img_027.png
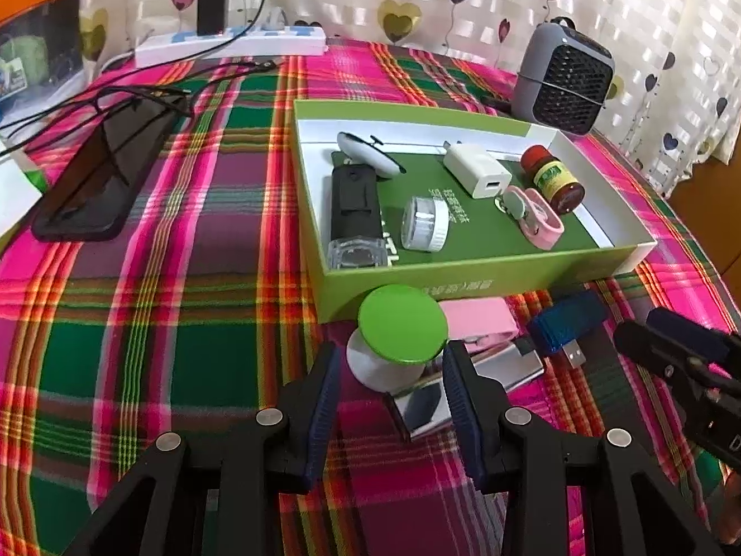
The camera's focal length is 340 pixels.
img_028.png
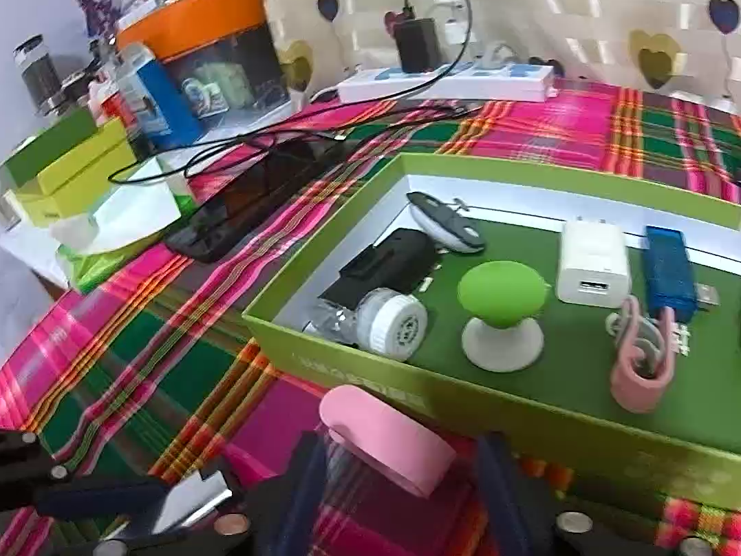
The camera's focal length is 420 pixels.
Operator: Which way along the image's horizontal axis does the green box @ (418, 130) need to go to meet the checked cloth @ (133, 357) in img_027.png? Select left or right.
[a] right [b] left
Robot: b
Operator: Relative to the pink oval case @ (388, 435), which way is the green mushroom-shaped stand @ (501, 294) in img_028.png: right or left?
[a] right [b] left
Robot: a
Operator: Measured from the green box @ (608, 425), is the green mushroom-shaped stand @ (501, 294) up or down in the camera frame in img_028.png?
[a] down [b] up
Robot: b
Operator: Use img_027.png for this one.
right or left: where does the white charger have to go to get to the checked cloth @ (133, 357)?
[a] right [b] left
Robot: b
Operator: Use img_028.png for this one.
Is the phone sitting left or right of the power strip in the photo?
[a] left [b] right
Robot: a
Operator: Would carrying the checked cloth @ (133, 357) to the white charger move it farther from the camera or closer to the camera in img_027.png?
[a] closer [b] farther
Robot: b
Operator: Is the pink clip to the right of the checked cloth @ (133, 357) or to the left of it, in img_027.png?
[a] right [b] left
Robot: a
